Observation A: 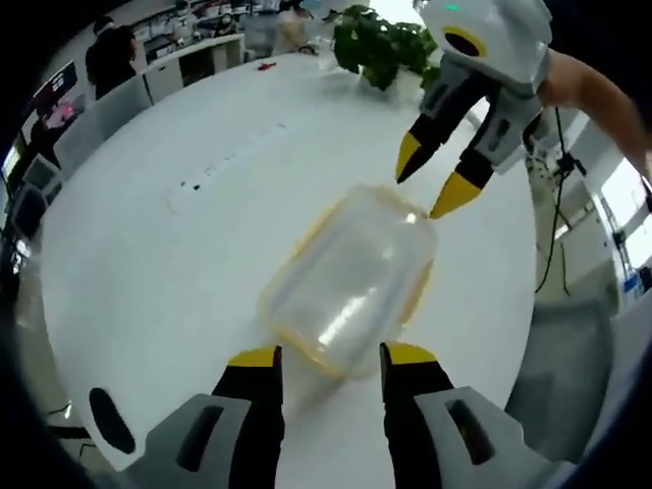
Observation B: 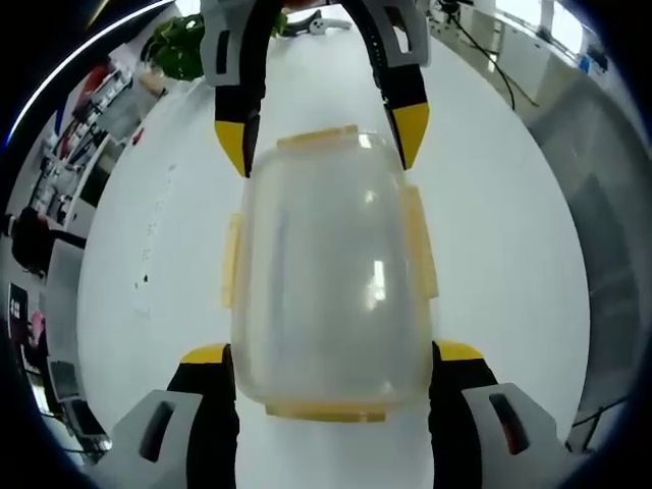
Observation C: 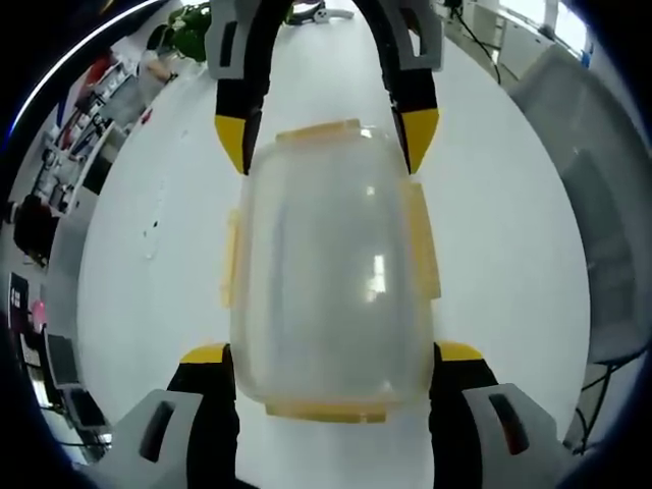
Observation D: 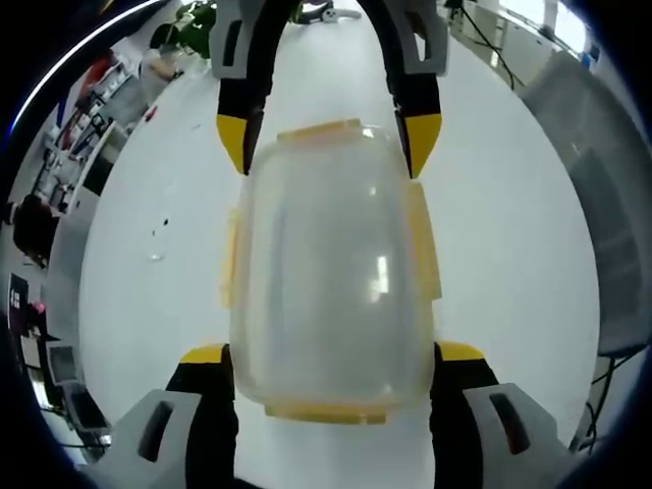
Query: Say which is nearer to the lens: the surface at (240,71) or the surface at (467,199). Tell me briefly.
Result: the surface at (240,71)
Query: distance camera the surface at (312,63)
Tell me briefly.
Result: 31.4 cm, roughly.
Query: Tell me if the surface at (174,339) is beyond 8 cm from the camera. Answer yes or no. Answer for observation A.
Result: Yes
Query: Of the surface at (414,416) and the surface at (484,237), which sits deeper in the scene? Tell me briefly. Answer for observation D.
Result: The more distant is the surface at (484,237).
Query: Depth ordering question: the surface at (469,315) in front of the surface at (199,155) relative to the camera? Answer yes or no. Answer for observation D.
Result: Yes
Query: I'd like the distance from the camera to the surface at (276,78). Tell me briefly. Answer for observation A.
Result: Roughly 54.2 cm from the viewpoint.
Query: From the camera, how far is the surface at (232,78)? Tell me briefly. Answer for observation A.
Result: The surface at (232,78) sits about 55.0 cm away.
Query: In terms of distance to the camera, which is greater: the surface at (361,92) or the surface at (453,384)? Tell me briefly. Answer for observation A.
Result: The more distant is the surface at (361,92).
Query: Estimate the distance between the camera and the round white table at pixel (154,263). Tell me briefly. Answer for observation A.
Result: About 22.6 cm from the camera.
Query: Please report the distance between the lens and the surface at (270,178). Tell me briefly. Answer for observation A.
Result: Around 31.3 cm.
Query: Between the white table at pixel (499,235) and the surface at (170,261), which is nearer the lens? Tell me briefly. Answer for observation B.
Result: Pretty sure it's the white table at pixel (499,235).
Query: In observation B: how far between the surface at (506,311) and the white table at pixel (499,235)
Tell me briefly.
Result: About 7.3 cm, straight-line.
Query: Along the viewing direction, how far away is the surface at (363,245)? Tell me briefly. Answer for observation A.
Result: Around 27.6 cm.
